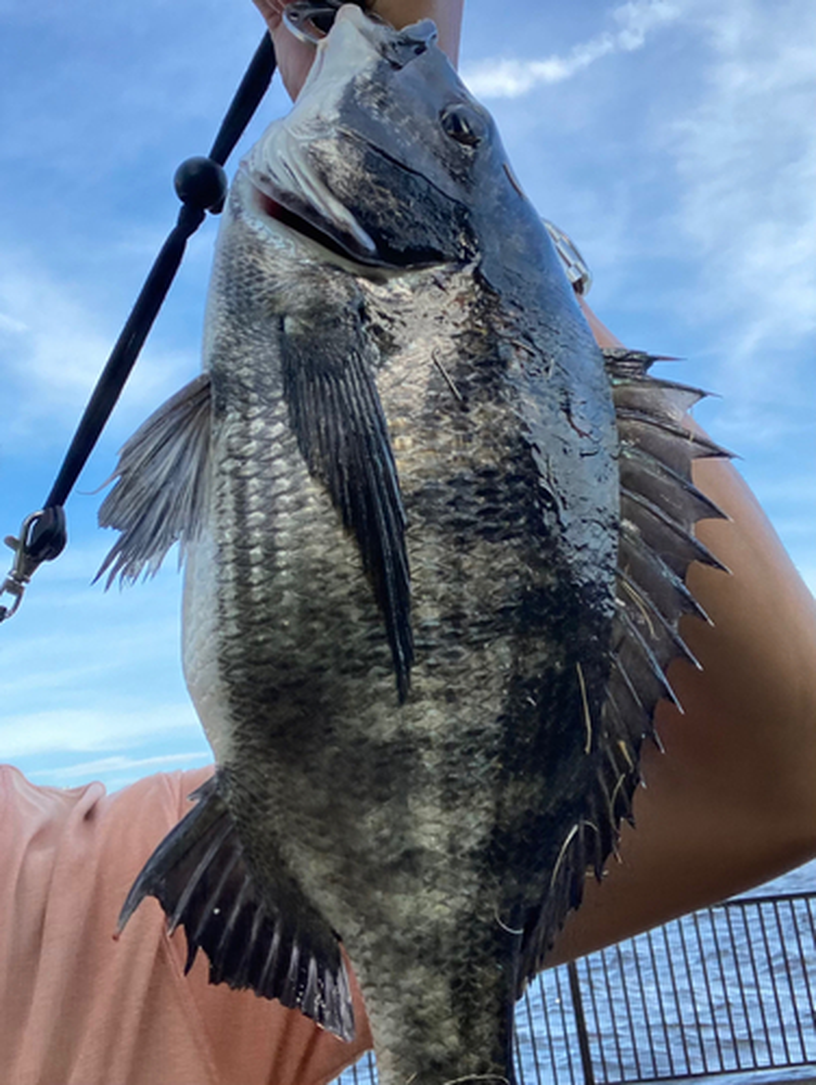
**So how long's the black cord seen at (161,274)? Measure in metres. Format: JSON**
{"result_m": 0.185}

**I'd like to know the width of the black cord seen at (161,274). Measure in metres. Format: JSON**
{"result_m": 0.008}

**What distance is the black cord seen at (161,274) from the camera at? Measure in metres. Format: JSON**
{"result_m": 0.464}

